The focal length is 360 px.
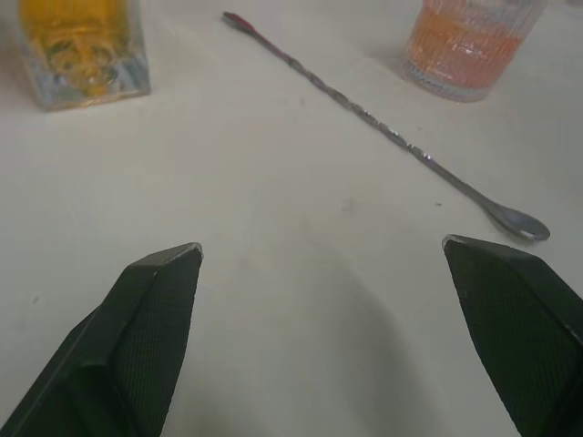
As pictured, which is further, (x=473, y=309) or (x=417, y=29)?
(x=417, y=29)

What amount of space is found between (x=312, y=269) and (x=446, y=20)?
0.192 metres

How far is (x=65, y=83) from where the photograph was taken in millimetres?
172

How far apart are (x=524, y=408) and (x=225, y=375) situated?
7.7 centimetres

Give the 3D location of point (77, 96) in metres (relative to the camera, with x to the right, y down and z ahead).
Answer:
(-0.107, -0.060, 0.180)

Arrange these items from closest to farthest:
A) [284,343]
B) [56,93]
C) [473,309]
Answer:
[473,309] → [284,343] → [56,93]

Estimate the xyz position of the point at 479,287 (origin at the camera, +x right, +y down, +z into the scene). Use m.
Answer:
(0.044, 0.017, 0.084)

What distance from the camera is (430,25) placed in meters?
0.239

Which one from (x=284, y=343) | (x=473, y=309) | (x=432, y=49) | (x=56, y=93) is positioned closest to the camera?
(x=473, y=309)

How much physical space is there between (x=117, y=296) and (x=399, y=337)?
95 mm

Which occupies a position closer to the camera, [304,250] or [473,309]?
[473,309]

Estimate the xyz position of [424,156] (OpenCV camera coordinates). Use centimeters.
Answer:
(7.4, -3.4, 20.0)

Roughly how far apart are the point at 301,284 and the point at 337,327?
0.021m

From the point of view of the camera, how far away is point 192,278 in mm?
94

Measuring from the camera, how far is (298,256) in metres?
0.145

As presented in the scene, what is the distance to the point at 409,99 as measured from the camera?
0.243 meters

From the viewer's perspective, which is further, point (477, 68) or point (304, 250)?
point (477, 68)

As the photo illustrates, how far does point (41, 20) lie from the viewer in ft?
0.496

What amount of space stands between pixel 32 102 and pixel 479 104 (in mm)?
276

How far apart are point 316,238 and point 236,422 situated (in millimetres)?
76

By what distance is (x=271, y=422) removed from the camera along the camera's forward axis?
0.338 ft

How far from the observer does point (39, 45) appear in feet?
0.515

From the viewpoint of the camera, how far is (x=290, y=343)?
0.120 metres
